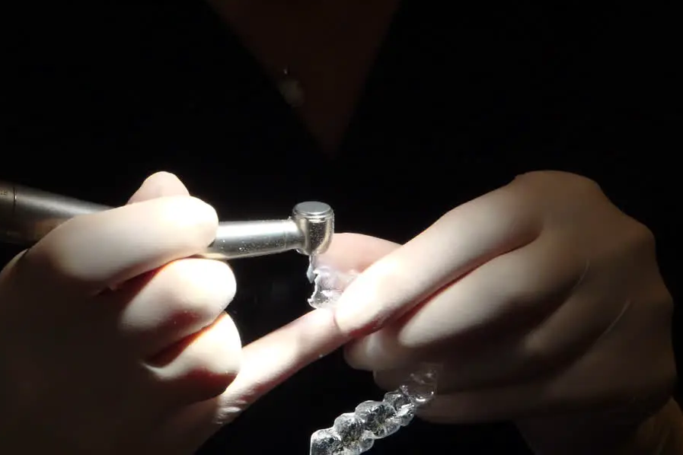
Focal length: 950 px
The offset in depth of pixel (476, 65) relative to the transparent aligner tray at (365, 412) is 2.2 inches.
Measured from the camera, the white latex glove at (525, 315) is 10.6 inches away.
From the lens, pixel (333, 276) is about 11.1 inches away.
The Euclidean distance from the white latex glove at (525, 315) to the transparent aligner tray at (365, 412) measures 2.1 inches.
Pixel (282, 146) has a depth from the camera of 12.4 inches.
Pixel (467, 149) is at a depth of 13.1 inches.
